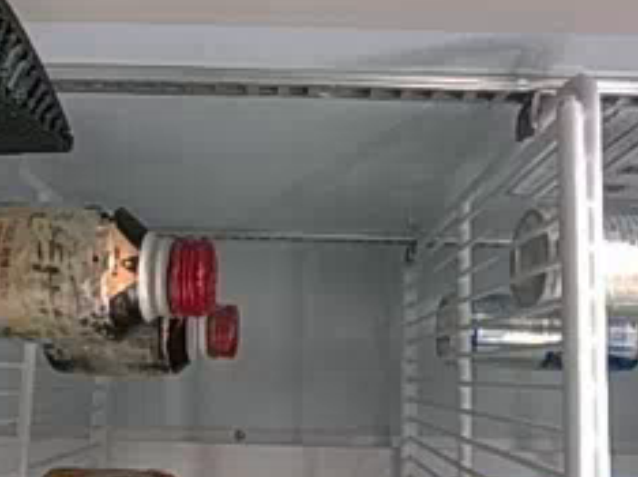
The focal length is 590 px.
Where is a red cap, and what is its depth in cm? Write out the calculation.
Location: (194, 252)
Edge pixels: (193, 241), (193, 314)
Apparent size = 314 - 241 = 73 px
Actual size ≈ 3.3 cm
Distance = focal length · actual size / apparent size = 590 · 3.3 / 73 = 26.7 cm
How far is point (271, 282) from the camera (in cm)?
56.7
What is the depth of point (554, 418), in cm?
56.1
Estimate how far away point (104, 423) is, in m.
0.55
